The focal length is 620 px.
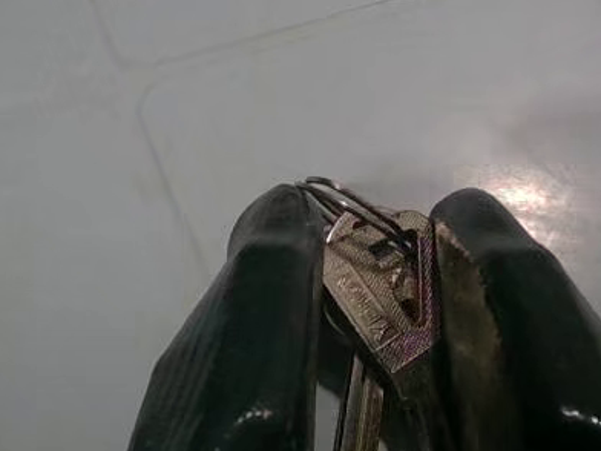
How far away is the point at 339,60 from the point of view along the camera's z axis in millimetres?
134

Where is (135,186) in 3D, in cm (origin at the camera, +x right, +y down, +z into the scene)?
(-3.2, -0.8, 12.1)

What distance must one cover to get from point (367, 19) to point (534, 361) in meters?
0.100

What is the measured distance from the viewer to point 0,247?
11.6cm

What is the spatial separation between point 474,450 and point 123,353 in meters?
0.056

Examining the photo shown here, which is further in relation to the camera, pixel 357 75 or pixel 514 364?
pixel 357 75

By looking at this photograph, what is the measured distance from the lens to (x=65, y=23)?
148 mm

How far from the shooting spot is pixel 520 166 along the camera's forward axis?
115 millimetres

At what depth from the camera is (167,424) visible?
6.2 cm

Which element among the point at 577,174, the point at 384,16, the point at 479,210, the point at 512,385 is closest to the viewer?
the point at 512,385

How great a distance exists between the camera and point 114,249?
113mm

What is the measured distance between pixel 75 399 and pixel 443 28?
106 millimetres

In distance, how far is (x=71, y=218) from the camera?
118 mm

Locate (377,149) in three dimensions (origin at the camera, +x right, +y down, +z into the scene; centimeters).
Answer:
(1.5, -1.5, 11.9)

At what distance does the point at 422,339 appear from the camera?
3.53 inches

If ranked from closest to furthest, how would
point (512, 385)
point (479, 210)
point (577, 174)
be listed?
point (512, 385) → point (479, 210) → point (577, 174)

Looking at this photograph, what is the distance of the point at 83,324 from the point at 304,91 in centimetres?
6.3

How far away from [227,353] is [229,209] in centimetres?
5.4

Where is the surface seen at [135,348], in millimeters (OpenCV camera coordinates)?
(-26, 20, 102)

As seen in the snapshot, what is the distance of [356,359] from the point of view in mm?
97

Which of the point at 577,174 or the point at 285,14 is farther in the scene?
the point at 285,14

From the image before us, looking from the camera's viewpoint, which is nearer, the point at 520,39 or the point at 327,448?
the point at 327,448
